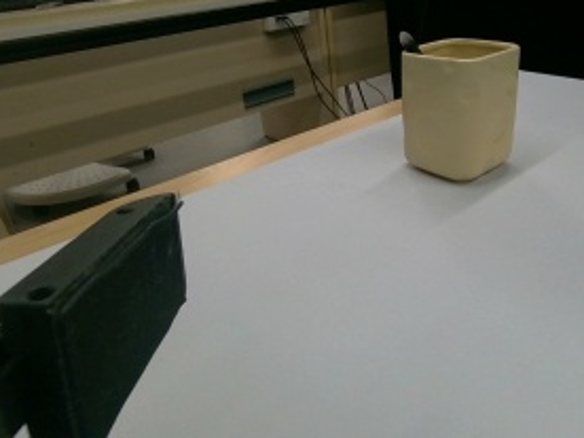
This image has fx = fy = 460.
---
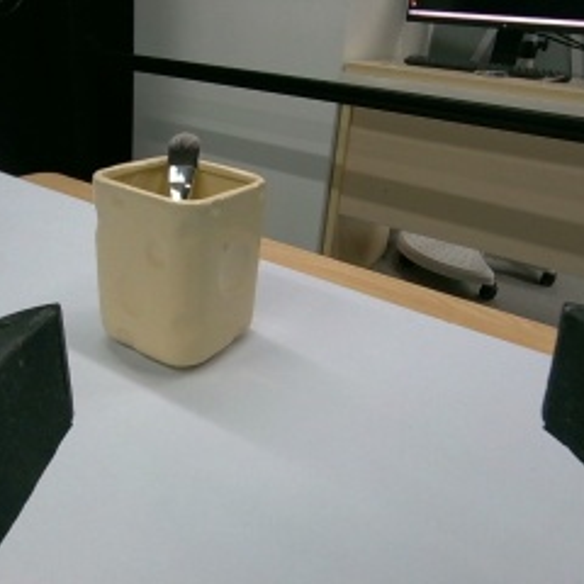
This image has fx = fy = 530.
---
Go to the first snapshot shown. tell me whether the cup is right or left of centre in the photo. Right
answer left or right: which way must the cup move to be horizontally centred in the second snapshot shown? Right
